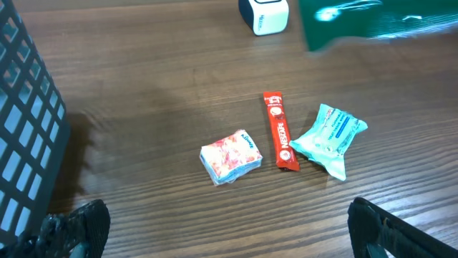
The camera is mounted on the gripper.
Cropping in from just one edge, from which edge, top or bottom, would the teal wipes pack at (330,135) survive longer than the scanner at (264,15)?

top

Looking at a see-through print of this image from behind, is the red-and-white packet at (230,157) to the right or left of the teal wipes pack at (330,135)?

right

If someone named the wrong side of the red-and-white packet at (230,157) for the teal wipes pack at (330,135) from the camera's view, which side would the error say: left or right?

left

If you slide a card upward over the picture from the bottom, which of the scanner at (264,15) or the red-and-white packet at (230,157) disappears sooner?

the red-and-white packet

